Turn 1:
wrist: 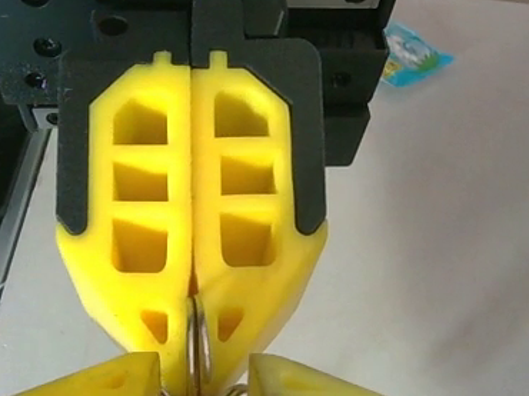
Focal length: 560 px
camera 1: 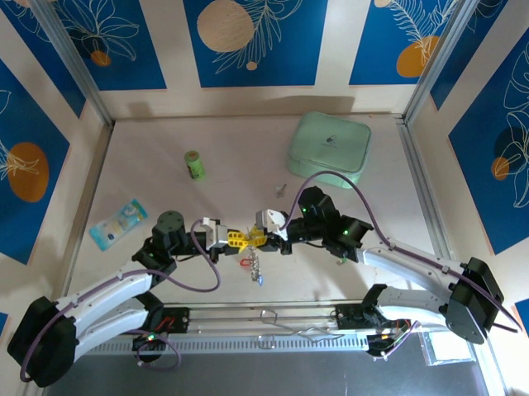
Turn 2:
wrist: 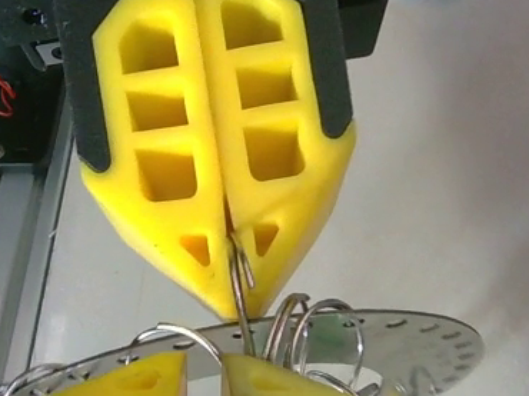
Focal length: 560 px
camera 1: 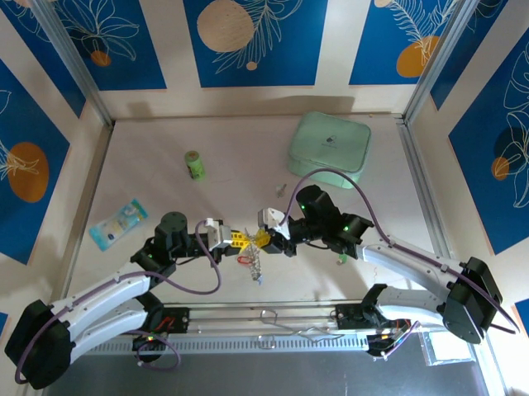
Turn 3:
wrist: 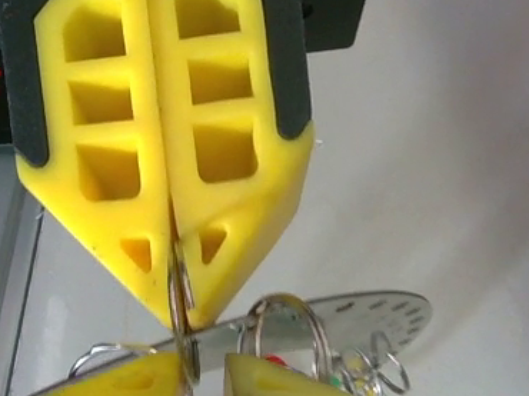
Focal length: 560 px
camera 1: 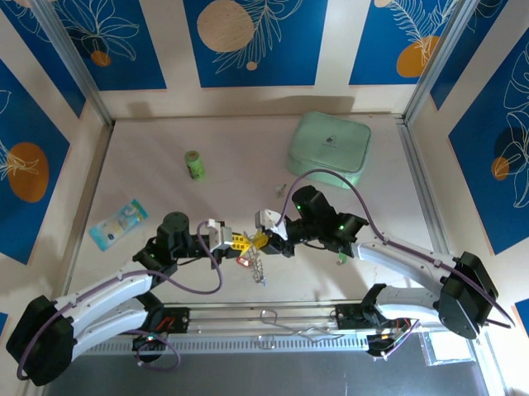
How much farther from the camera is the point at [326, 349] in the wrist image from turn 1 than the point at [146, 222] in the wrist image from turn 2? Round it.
24 cm
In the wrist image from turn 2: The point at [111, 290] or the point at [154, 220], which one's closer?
The point at [154, 220]
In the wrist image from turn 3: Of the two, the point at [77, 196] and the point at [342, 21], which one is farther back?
The point at [342, 21]
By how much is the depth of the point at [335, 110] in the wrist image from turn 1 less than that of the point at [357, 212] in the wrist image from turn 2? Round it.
19 cm
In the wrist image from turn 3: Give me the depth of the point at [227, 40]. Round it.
9 cm
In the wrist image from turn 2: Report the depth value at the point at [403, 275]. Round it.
32 cm
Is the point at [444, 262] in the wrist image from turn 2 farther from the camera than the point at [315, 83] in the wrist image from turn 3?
No
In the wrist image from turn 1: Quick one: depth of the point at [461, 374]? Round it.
34 cm
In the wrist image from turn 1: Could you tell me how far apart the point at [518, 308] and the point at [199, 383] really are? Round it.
33 cm
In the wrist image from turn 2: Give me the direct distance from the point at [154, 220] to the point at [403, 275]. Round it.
25 cm
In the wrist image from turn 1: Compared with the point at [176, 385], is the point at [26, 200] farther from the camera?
Yes
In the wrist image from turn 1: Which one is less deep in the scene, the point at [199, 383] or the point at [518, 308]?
The point at [199, 383]
